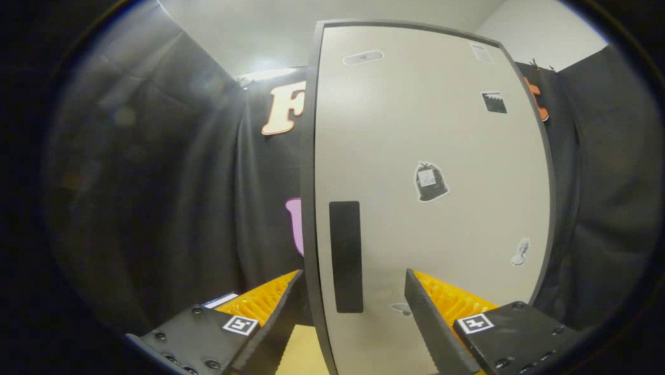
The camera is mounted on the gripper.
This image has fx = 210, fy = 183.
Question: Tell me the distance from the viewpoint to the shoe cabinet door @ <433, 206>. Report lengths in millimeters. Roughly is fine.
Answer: 194 millimetres or so.

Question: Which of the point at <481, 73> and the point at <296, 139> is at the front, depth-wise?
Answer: That's the point at <481, 73>.

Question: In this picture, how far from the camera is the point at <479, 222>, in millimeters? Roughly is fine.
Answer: Roughly 185 millimetres.

